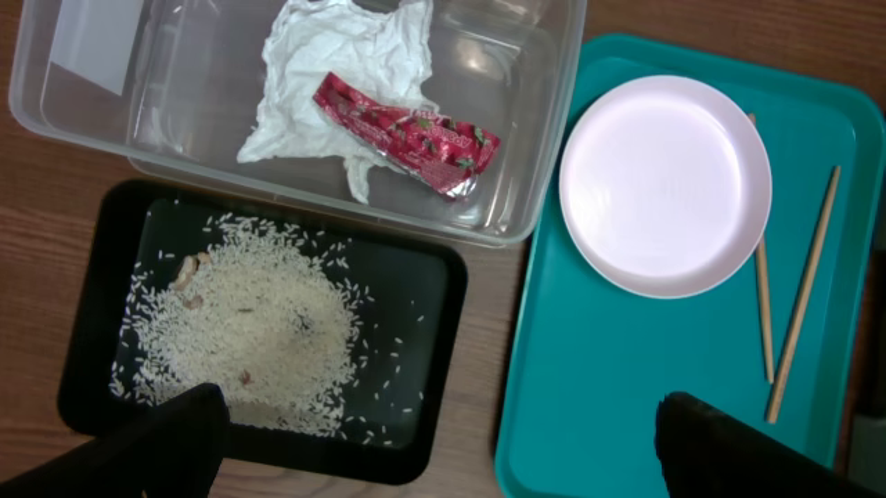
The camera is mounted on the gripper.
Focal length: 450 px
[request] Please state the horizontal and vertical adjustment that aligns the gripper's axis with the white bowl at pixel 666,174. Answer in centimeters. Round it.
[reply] 19 cm to the right, then 4 cm down.
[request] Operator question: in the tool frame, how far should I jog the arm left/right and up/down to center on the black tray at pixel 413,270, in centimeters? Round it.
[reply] 3 cm to the left, then 11 cm down.
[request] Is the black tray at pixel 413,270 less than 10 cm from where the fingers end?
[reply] No.
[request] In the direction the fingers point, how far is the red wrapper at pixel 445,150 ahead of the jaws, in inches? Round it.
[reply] ~10 in.
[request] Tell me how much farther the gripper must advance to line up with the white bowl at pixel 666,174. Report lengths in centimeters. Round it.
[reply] ~31 cm.
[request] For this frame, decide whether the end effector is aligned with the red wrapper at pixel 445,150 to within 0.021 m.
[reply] Yes.
